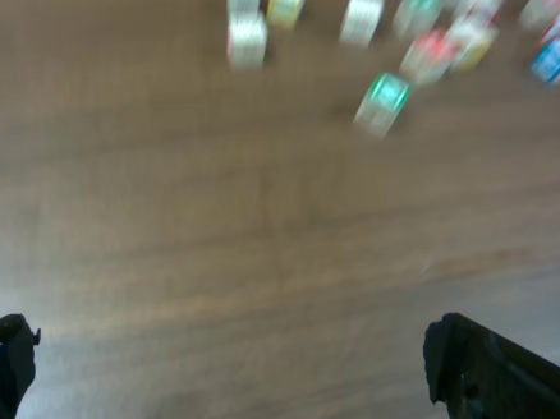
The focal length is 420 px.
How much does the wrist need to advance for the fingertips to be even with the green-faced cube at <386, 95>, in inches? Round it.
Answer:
11 in.
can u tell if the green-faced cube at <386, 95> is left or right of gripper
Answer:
Right.
